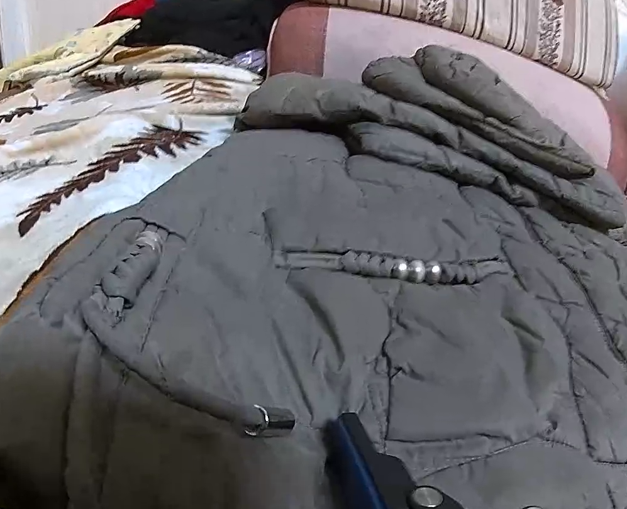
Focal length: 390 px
### quick q: the point at [488, 105] under 16 centimeters from the cam?
no

### Roughly how far is the point at [238, 327] from the point at [488, 105] in the actual scene?
about 35.2 centimeters

### what is distance of the point at [512, 299] to the camera
about 17.9 centimeters

